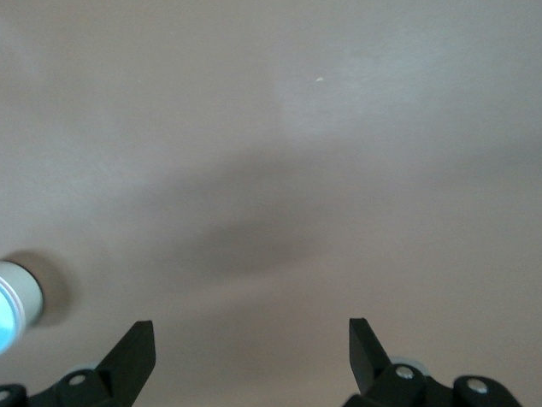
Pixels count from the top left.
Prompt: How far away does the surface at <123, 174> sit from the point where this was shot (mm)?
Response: 427 mm.

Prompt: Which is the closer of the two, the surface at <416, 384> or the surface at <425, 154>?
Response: The surface at <416, 384>.

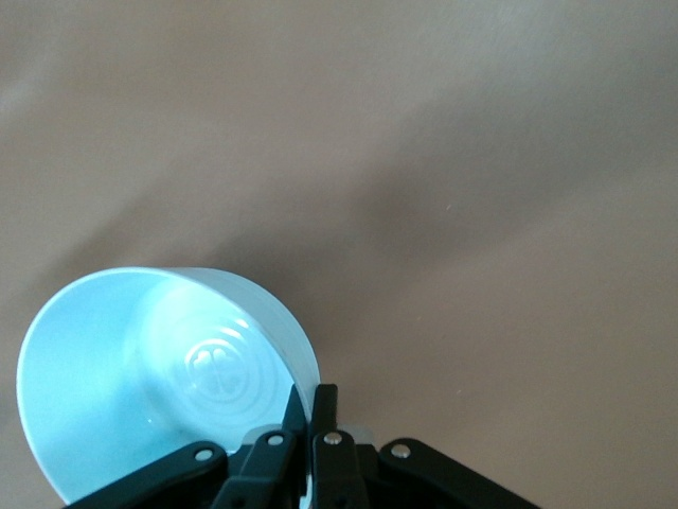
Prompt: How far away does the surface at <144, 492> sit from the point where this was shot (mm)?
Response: 94 mm.

